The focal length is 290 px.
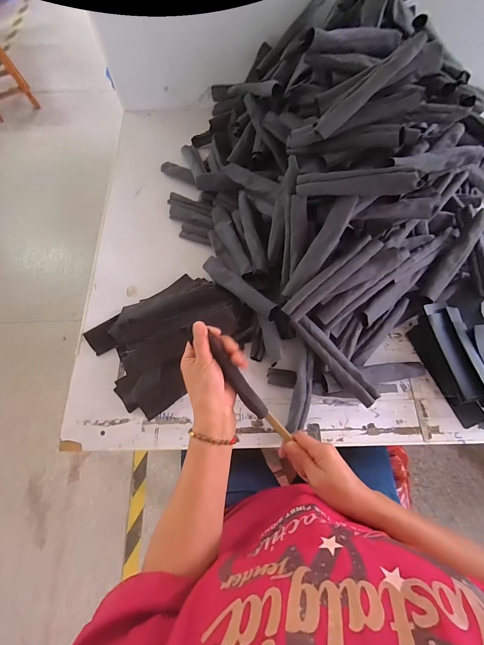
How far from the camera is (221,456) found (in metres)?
0.371

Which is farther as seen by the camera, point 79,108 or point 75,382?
point 79,108

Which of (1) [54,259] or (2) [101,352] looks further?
(1) [54,259]

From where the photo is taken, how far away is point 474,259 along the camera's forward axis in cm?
54.1

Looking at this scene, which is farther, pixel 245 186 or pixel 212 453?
pixel 245 186

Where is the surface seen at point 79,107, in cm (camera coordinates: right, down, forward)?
(-114.2, -151.3, 204.3)

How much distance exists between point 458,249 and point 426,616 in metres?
0.530

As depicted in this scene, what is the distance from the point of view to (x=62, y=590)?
1.037 meters

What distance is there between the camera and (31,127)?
6.559ft

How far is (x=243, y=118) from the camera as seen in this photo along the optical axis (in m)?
0.631

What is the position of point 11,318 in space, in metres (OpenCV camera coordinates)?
(-1.116, -0.019, 1.406)

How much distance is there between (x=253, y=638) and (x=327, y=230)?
1.563 feet

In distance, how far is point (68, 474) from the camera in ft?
3.827

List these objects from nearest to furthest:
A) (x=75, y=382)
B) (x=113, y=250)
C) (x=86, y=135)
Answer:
1. (x=75, y=382)
2. (x=113, y=250)
3. (x=86, y=135)

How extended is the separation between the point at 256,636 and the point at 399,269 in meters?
0.509

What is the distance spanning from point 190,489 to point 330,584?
6.93 inches

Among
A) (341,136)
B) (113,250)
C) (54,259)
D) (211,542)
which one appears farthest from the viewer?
(54,259)

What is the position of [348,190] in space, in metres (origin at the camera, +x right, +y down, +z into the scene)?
(0.164, -0.204, 0.448)

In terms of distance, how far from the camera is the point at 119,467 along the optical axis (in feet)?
3.832

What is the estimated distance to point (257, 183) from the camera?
56.5cm

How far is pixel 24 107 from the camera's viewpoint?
1.966m

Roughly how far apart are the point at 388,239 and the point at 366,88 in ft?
0.738

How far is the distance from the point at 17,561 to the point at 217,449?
1274 mm
